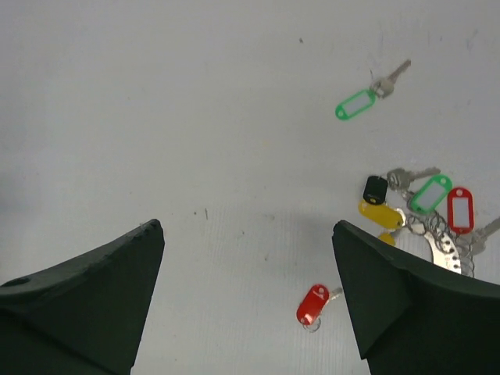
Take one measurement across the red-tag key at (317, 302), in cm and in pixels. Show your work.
Actual span ≈ 5.1 cm
Edge pixels: (303, 325), (327, 288)
Span in the image = √((327 − 303)² + (325 − 288)²) = 44 px
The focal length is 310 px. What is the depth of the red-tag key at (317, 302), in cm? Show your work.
Depth = focal length × actual span / span in the image = 310 × 5.1 / 44 = 35.9 cm
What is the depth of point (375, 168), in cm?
34.5
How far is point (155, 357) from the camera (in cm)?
40.2
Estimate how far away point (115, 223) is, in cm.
44.6
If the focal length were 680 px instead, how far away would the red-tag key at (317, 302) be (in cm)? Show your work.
Depth = focal length × actual span / span in the image = 680 × 5.1 / 44 = 78.8 cm
